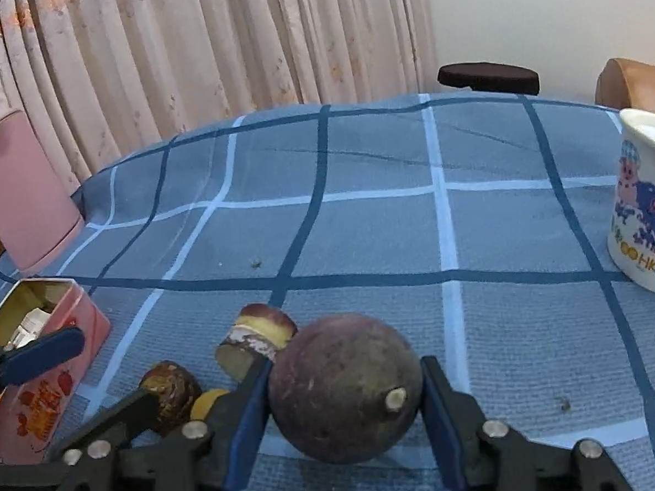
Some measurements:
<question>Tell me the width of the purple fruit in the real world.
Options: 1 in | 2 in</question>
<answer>2 in</answer>
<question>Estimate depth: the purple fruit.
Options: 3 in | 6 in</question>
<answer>3 in</answer>
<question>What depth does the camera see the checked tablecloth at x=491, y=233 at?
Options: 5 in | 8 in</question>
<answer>8 in</answer>
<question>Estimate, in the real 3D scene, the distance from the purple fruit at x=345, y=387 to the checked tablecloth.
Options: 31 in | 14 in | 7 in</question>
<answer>7 in</answer>
